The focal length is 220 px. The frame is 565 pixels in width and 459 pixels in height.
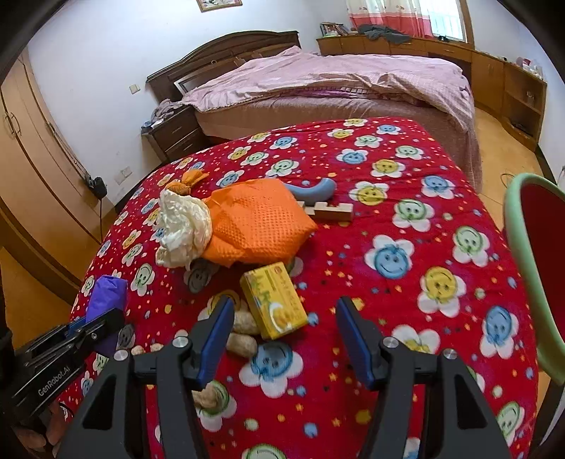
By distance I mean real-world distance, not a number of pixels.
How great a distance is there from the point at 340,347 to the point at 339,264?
0.201ft

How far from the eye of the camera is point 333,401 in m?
0.099

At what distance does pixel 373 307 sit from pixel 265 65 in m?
2.332

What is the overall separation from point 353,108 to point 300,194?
0.745m

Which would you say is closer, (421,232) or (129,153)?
(421,232)

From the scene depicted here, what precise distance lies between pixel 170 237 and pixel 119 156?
2073 millimetres

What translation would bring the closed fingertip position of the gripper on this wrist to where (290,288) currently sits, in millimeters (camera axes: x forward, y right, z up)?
(1, 3, 10)

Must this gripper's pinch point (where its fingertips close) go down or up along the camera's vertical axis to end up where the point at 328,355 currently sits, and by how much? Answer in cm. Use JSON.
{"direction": "down", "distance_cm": 3.1}

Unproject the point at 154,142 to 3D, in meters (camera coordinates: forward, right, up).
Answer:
(1.431, -1.081, 0.859)

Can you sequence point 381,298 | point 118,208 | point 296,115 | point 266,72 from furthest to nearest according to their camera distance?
point 118,208, point 266,72, point 296,115, point 381,298

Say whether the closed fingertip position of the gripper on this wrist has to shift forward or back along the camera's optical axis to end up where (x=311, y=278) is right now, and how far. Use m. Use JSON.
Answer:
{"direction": "forward", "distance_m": 0.026}

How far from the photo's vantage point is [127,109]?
1.260 meters

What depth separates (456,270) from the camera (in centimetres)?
12.1

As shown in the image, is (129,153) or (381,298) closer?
(381,298)

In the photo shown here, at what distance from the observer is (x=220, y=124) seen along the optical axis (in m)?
1.358

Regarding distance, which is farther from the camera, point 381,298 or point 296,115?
point 296,115

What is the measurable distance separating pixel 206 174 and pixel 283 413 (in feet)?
0.988

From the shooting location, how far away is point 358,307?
131 mm

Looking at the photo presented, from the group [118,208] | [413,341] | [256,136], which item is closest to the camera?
[413,341]

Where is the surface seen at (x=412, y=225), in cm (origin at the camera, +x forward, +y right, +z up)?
(15.6, 10.7, 1.7)

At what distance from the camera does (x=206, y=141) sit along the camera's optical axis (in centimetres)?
166.9

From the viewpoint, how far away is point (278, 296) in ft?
0.411

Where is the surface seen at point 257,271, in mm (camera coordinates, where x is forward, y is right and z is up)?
(128, -15, -16)

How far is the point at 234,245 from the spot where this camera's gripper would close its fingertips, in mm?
51

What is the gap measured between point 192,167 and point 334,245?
308mm

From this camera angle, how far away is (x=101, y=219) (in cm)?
96.4

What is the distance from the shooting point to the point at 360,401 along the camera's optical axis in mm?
95
